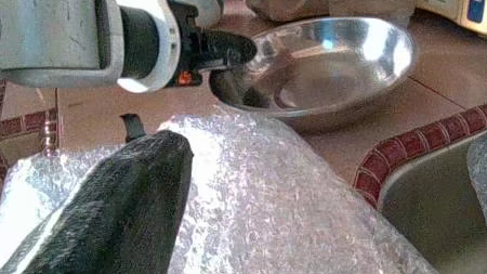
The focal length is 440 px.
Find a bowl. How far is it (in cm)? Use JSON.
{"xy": [318, 74], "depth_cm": 38.7}
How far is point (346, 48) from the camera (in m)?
0.40
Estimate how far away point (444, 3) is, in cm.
43.3
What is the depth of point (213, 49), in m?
0.32
